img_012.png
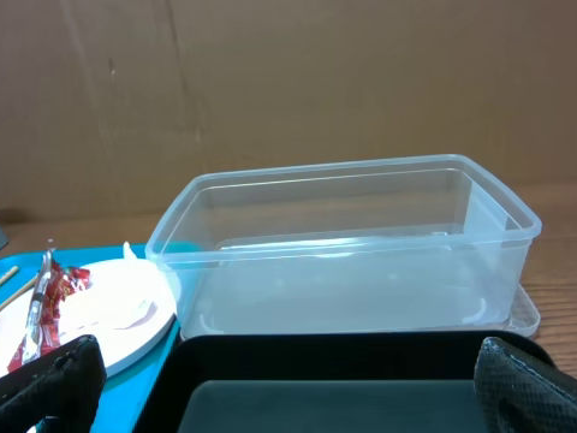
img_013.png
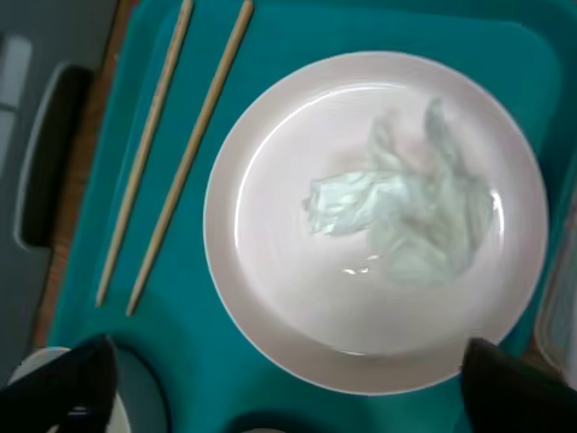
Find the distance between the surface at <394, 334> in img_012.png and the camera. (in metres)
0.289 m

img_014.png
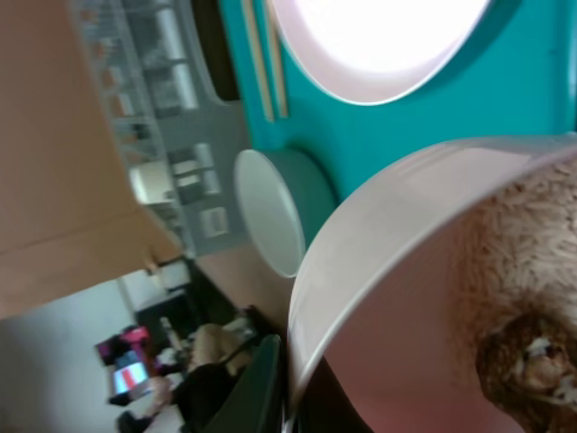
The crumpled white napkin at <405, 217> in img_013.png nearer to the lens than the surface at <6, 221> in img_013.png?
yep

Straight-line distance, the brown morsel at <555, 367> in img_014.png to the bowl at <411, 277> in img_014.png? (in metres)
0.054 m

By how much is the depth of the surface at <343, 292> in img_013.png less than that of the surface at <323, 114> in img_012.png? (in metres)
0.344 m

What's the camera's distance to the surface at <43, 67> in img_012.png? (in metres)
0.557 m

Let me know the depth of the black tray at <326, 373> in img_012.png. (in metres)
0.308 m

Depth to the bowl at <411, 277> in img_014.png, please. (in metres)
0.123 m

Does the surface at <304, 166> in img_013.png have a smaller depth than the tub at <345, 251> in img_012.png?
yep

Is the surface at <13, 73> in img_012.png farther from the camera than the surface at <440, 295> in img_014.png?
yep

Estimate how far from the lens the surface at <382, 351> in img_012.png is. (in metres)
0.296 m

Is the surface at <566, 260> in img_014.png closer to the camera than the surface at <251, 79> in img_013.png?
yep

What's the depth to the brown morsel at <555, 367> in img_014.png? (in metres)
0.123 m

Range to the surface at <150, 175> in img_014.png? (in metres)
0.554 m

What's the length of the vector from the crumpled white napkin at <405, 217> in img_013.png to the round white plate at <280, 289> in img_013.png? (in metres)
0.087 m

